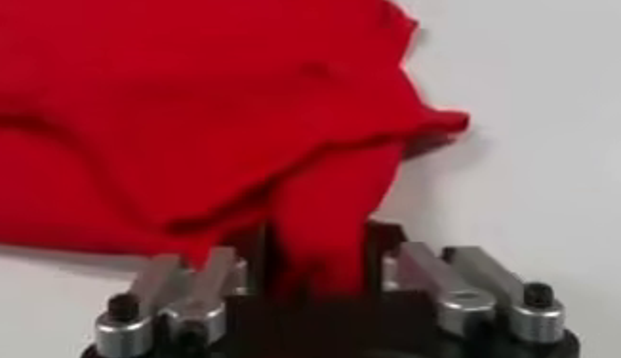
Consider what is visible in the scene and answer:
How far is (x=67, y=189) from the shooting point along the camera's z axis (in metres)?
0.25

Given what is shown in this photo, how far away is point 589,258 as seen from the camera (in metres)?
0.23

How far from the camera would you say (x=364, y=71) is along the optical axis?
31.9 centimetres

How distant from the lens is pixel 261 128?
27.9 cm

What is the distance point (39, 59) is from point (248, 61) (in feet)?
0.35

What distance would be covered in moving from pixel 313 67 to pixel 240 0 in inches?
3.84

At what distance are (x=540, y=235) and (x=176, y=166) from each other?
147mm

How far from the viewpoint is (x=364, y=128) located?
0.28 metres

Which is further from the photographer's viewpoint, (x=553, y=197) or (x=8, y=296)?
(x=553, y=197)

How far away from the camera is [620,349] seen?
204 millimetres

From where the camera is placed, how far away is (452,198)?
25.9 centimetres

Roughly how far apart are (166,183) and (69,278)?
55 millimetres

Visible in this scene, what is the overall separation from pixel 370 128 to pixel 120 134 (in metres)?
0.11

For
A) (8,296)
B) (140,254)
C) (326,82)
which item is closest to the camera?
(8,296)

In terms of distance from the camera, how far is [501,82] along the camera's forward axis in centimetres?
32.7

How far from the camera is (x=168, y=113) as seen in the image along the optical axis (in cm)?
28.6

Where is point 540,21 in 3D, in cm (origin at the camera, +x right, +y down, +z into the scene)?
(14.3, -9.8, 38.3)

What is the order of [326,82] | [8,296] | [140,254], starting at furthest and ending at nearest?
[326,82], [140,254], [8,296]

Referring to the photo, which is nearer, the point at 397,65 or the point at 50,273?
the point at 50,273

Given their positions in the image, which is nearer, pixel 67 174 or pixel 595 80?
pixel 67 174

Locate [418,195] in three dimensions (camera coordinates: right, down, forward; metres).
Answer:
(0.044, 0.006, 0.260)

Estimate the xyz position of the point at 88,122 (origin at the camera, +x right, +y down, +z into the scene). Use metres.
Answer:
(-0.097, -0.025, 0.278)

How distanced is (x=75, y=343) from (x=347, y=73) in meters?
0.18
